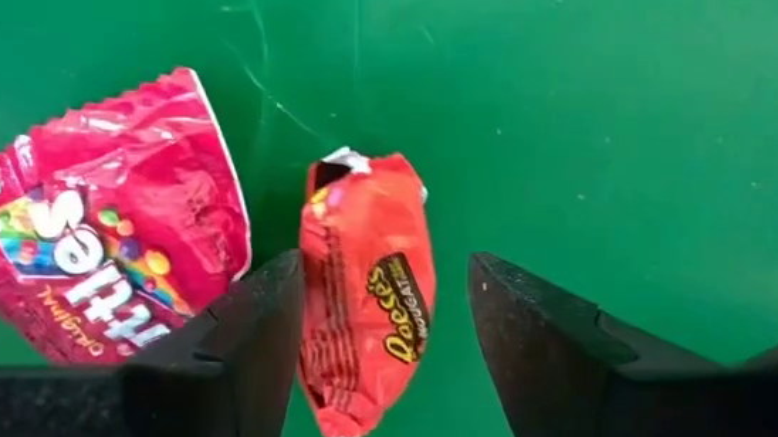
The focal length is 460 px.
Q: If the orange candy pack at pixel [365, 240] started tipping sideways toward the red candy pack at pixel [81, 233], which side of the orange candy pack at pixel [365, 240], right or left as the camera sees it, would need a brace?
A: left
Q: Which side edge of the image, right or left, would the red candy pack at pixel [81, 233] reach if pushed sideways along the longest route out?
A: right
